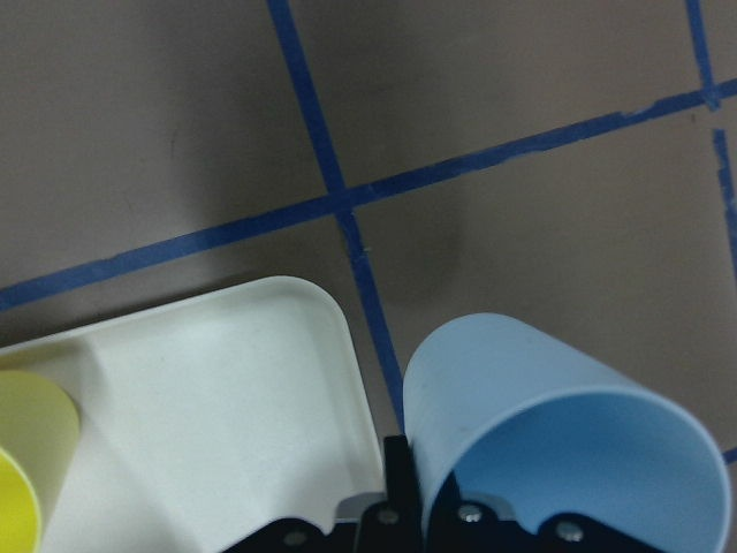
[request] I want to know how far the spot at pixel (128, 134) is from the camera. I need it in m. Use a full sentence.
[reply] Measured from the camera, the spot at pixel (128, 134) is 0.258 metres away.
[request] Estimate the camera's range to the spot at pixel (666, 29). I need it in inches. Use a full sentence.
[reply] The spot at pixel (666, 29) lies at roughly 12.3 inches from the camera.
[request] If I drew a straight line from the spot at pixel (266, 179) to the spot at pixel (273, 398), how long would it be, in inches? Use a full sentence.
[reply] As the crow flies, the spot at pixel (266, 179) to the spot at pixel (273, 398) is 4.6 inches.
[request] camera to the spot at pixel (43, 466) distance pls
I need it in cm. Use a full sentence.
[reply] Along the camera's viewing axis, the spot at pixel (43, 466) is 21.1 centimetres out.
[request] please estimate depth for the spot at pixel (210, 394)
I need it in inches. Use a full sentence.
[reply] From where the picture was taken, the spot at pixel (210, 394) is about 11.0 inches away.
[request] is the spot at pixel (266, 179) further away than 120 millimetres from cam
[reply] Yes
